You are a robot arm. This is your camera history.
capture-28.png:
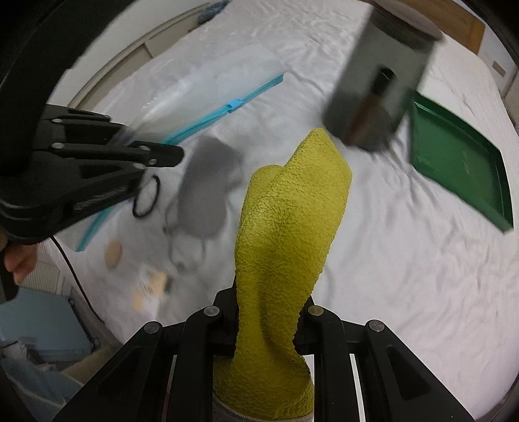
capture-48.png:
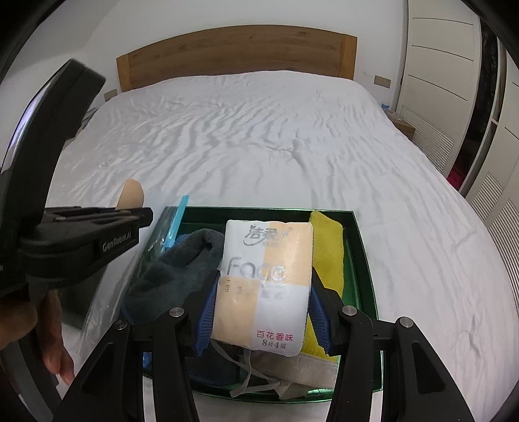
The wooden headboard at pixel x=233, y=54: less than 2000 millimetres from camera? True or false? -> True.
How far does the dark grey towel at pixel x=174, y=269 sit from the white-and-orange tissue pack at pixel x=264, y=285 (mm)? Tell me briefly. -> About 136 millimetres, straight-line.
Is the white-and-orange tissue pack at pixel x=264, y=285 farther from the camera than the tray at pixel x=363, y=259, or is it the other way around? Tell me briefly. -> the tray
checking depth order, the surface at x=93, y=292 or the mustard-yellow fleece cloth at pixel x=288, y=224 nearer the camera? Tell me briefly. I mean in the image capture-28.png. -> the mustard-yellow fleece cloth at pixel x=288, y=224
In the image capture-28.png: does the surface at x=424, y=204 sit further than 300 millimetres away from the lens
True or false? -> False.
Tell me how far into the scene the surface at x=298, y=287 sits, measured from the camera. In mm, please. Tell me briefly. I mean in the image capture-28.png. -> Close to 74 millimetres.
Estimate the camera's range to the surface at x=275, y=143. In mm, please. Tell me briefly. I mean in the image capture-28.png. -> Depth: 200 millimetres.
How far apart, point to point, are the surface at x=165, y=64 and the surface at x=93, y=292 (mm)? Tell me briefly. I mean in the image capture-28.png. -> Just about 453 millimetres.
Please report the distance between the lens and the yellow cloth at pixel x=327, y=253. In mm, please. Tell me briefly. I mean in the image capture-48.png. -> Maybe 216 millimetres.
